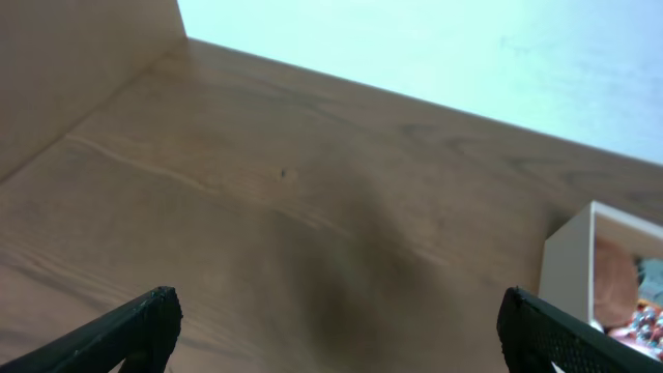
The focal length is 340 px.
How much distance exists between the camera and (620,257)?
38.0 cm

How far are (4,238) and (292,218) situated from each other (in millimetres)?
368

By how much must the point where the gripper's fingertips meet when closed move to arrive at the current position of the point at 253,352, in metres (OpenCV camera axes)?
(-0.088, 0.150, 0.274)

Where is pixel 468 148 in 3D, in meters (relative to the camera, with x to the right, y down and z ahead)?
(0.239, -0.067, 0.595)

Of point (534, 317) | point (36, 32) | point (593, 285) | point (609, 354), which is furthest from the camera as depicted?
point (36, 32)

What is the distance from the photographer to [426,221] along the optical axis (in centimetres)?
49.4

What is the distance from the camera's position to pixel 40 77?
1.594ft

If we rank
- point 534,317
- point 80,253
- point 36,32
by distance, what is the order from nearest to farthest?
point 534,317
point 80,253
point 36,32

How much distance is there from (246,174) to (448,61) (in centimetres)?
40.2

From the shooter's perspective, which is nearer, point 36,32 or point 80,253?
point 80,253

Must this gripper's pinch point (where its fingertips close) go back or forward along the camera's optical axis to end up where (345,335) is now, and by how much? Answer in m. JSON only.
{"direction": "forward", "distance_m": 0.293}

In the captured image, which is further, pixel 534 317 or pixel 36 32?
pixel 36 32

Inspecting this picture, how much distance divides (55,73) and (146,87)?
146 mm

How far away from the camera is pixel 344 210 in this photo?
0.493m

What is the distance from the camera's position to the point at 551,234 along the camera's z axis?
19.54 inches

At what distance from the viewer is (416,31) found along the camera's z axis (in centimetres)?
57.5

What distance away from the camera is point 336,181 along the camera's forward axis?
20.74 inches

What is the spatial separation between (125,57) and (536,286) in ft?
2.521

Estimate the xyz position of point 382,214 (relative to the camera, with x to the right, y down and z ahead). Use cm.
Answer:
(7.2, 4.2, 49.5)

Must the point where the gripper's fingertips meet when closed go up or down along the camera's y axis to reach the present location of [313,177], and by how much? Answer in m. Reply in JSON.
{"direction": "up", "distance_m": 0.048}

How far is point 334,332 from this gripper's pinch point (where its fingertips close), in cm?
32.4

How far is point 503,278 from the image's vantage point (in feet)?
1.470

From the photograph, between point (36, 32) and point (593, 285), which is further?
point (36, 32)

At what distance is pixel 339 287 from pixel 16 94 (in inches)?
20.35

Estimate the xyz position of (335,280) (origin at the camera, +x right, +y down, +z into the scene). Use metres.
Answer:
(0.002, 0.119, 0.429)

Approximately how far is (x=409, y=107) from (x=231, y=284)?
0.456 metres

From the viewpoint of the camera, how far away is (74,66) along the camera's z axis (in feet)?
1.730
